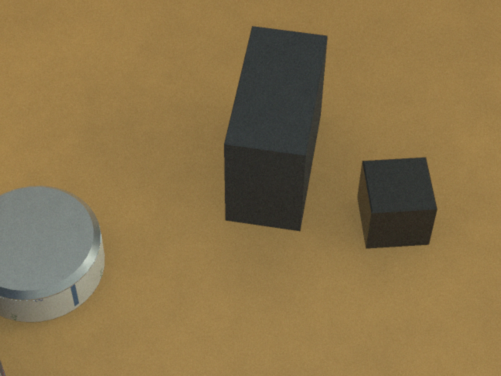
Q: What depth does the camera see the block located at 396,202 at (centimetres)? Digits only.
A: 72.1
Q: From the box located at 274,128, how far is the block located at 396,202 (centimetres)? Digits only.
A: 9.0
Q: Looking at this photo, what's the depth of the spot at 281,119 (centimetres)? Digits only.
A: 70.8
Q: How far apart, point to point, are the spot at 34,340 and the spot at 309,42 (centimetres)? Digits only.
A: 25.6
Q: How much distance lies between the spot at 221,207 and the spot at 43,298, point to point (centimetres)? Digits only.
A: 14.1
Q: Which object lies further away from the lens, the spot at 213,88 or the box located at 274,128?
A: spot at 213,88
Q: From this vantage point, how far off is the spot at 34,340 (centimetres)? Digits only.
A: 70.7
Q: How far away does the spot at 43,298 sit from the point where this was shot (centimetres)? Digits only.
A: 69.1
